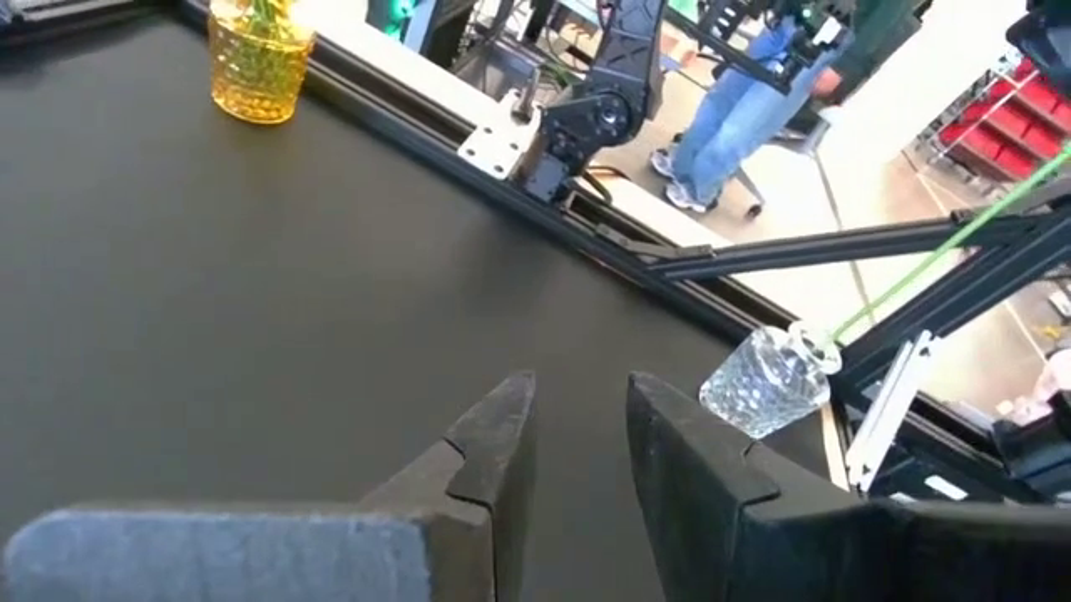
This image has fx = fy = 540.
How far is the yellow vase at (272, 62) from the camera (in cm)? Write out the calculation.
Physical size: about 6.8 cm
Opposite edges: (211, 62), (307, 62)
Size in pixels = 307 - 211 = 96 px
Depth = focal length * physical size / size in pixels = 540 * 6.8 / 96 = 38.2 cm
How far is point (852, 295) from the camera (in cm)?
290.4
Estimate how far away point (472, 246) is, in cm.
45.3
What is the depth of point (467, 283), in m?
0.421
